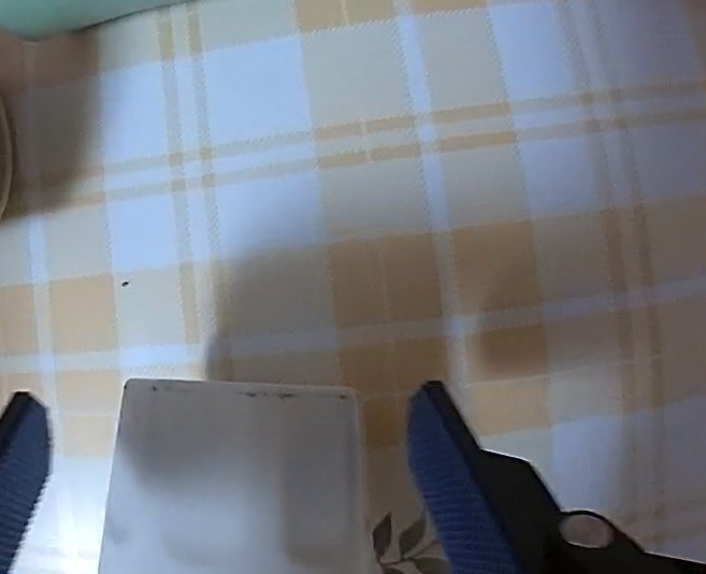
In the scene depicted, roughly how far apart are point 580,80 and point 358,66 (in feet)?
0.187

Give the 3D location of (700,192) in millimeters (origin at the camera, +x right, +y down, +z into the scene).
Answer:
(90, -22, 152)

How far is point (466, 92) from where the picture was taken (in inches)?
6.21

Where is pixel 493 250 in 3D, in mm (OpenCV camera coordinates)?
(34, -8, 157)

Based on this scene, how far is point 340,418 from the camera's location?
12.0 cm

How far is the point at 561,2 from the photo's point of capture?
156 millimetres

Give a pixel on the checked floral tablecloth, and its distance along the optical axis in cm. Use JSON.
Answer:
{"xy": [557, 195], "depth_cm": 15.5}

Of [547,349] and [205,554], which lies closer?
[205,554]

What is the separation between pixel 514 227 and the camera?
0.513 feet

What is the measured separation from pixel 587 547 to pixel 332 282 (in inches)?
3.82

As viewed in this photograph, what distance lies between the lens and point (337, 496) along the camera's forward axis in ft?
0.381

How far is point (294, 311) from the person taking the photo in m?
0.160

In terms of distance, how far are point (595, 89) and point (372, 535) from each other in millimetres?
122

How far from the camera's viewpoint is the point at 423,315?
15.7 cm

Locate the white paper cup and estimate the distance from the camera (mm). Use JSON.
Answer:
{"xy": [231, 560], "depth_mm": 104}

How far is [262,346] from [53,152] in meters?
0.079

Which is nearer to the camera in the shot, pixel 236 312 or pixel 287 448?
pixel 287 448

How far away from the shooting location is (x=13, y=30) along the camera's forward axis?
14.0 cm
